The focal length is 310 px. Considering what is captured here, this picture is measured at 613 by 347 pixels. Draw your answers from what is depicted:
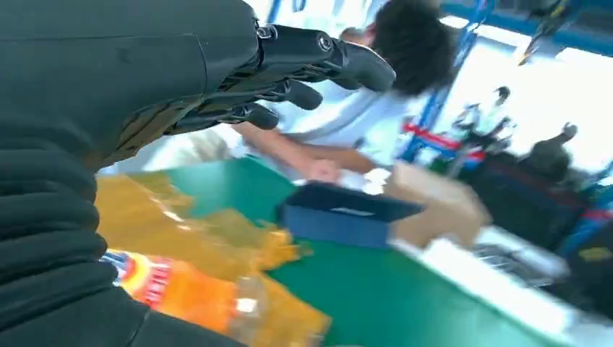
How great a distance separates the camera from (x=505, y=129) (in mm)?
3536

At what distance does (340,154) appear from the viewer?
3.245 feet

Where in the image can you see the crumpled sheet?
(217,231)
